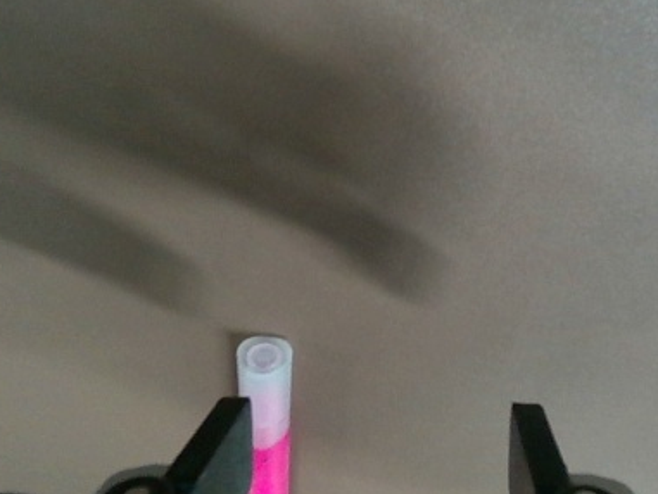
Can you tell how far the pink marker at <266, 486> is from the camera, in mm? approx. 234 mm
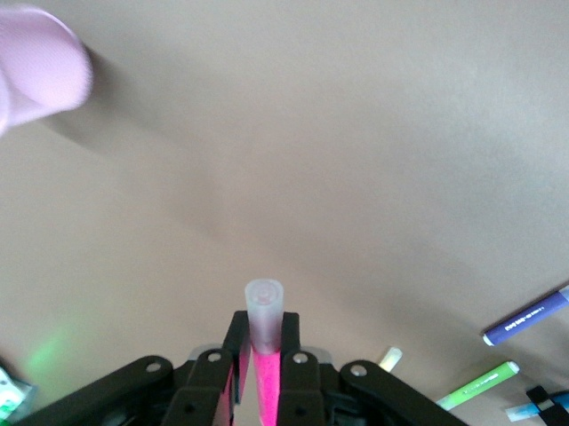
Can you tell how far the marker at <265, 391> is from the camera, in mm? approx. 164 mm
